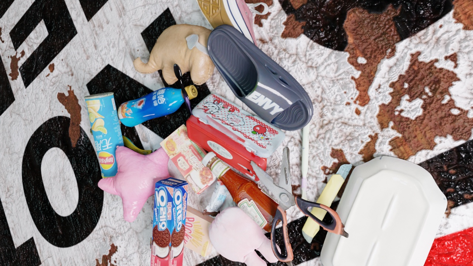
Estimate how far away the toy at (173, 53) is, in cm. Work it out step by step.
Edge pixels: (133, 64), (214, 65)
Real size across the view ~ 18.8 cm
Apparent size = sqrt((214 - 133)**2 + (65 - 64)**2) = 81 px
Focal length ~ 340 px
Depth = focal length * real size / apparent size = 340 * 18.8 / 81 = 78.9 cm
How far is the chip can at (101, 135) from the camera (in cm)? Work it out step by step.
Edge pixels: (97, 94), (114, 176)
Real size across the view ~ 21.3 cm
Apparent size = sqrt((114 - 97)**2 + (176 - 94)**2) = 84 px
Depth = focal length * real size / apparent size = 340 * 21.3 / 84 = 86.2 cm
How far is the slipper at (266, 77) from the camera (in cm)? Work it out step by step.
Edge pixels: (208, 38), (308, 123)
Real size across the view ~ 25.7 cm
Apparent size = sqrt((308 - 208)**2 + (123 - 38)**2) = 131 px
Depth = focal length * real size / apparent size = 340 * 25.7 / 131 = 66.7 cm
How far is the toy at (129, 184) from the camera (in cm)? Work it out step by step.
Edge pixels: (168, 158), (123, 215)
Real size across the view ~ 17.5 cm
Apparent size = sqrt((168 - 123)**2 + (215 - 158)**2) = 73 px
Depth = focal length * real size / apparent size = 340 * 17.5 / 73 = 81.5 cm
